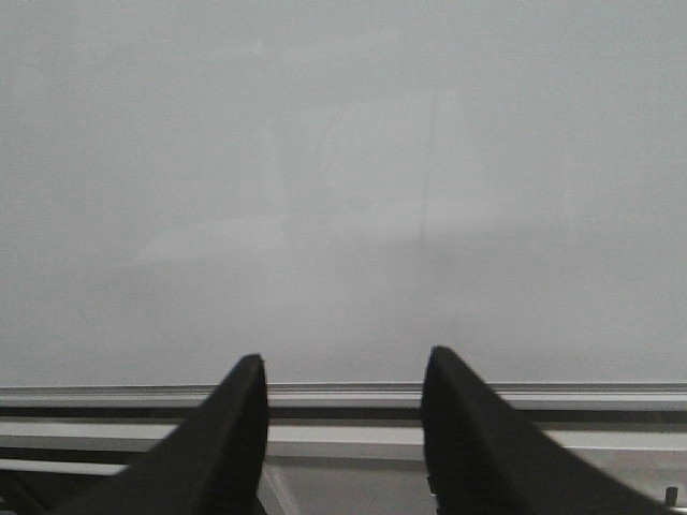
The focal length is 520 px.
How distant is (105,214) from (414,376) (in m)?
0.220

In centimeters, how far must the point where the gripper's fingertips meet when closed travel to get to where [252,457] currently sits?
2.7

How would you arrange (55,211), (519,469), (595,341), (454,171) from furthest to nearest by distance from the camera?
(55,211)
(595,341)
(454,171)
(519,469)

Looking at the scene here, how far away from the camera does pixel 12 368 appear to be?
0.430 metres

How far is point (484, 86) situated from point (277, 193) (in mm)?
122

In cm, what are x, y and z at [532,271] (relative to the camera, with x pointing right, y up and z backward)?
(10.1, -1.4, -28.7)

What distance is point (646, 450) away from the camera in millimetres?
339

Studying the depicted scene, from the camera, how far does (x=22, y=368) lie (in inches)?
16.81

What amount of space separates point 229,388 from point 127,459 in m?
0.454

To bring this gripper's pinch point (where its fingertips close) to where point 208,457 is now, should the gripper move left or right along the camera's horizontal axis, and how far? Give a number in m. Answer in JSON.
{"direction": "left", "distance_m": 0.020}

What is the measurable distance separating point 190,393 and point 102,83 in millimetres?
230

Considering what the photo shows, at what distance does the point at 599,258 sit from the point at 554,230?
0.029 metres

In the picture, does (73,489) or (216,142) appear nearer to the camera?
(216,142)

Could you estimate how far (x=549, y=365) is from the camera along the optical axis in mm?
321

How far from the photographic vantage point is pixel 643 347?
30.1 cm

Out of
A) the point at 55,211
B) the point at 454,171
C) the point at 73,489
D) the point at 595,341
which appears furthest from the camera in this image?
the point at 73,489

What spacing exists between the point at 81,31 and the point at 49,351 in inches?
10.00

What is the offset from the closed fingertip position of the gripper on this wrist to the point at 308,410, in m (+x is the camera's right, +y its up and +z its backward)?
(-0.030, -0.091, -0.277)

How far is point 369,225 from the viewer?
29.2cm

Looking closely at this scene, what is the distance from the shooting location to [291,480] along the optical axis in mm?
443

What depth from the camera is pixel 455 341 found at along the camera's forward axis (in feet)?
1.065

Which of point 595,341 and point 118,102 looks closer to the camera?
point 118,102

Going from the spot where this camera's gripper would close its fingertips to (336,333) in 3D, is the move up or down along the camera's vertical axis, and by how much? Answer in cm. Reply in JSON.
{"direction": "down", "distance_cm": 2.4}

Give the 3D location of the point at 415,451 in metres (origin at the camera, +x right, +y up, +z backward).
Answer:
(0.050, -0.149, -0.385)

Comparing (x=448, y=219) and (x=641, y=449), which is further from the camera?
(x=641, y=449)

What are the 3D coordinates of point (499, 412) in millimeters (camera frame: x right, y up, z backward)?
(25, -27, -87)

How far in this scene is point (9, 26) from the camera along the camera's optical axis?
27.0 centimetres
